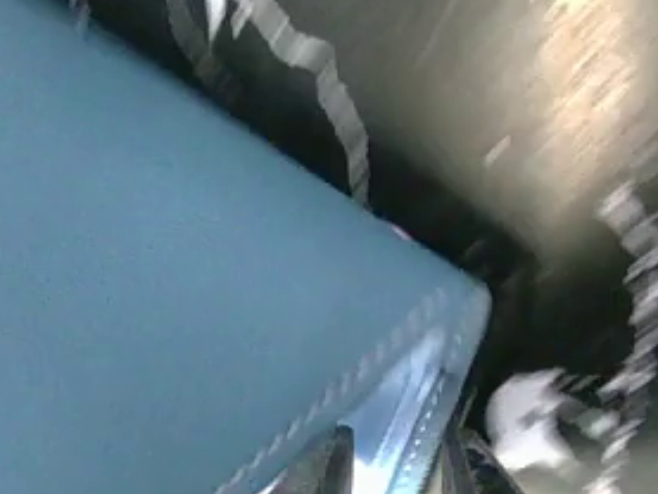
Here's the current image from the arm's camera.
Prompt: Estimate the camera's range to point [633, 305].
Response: The camera is 12.4cm from point [633, 305].

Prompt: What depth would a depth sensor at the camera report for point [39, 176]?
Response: About 13.4cm from the camera.

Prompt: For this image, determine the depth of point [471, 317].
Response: Estimated at 13.0cm.

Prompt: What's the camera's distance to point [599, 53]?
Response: It's about 11.6cm away.

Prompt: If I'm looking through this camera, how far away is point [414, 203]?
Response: Its depth is about 13.8cm.

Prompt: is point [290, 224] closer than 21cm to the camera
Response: yes

